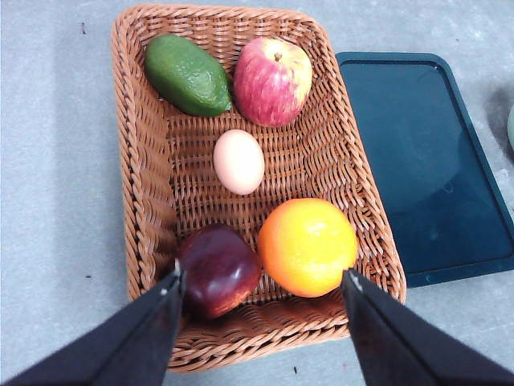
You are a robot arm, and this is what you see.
Of the two objects, the egg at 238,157 and the apple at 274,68, the one with the shorter real length is the egg.
In image terms, the vertical direction the egg must move to reach the orange at 307,244 is down.
The egg is the target; the vertical direction the apple needs to travel in the image is down.
